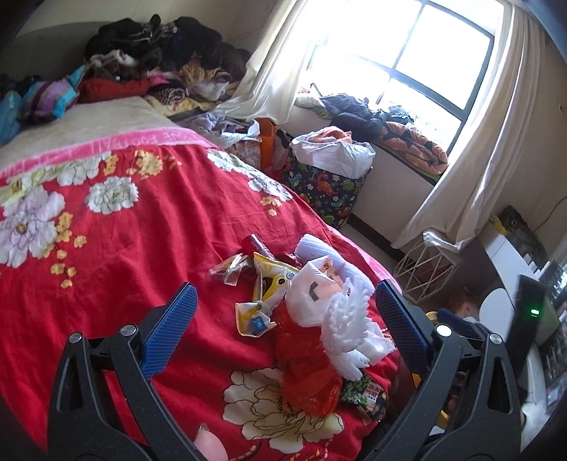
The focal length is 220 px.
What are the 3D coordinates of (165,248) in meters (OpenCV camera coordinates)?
(-0.150, 0.029, 0.250)

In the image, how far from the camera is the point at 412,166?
128.4cm

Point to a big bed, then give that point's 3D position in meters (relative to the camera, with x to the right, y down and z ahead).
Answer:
[149, 226], at (-0.197, 0.002, 0.278)

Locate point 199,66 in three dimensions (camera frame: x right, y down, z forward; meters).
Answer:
(-0.589, -1.116, 1.151)

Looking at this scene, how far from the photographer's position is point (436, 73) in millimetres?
1359

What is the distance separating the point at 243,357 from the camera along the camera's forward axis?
0.18 m

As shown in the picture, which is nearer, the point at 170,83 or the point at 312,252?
the point at 312,252

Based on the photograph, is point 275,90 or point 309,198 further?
point 275,90

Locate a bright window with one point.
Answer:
(408, 45)

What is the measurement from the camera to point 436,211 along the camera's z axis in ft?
3.74

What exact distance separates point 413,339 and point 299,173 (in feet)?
4.13

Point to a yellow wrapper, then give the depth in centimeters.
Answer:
[269,284], 25.6 centimeters

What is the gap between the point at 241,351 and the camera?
7.39 inches

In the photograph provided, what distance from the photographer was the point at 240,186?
465 millimetres

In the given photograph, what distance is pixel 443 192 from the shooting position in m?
1.07

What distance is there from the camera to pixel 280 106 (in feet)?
5.14

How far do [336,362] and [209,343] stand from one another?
4.95 inches

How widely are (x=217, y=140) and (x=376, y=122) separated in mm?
1068

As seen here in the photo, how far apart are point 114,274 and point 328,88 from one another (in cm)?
233.9

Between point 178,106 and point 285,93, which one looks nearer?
point 178,106
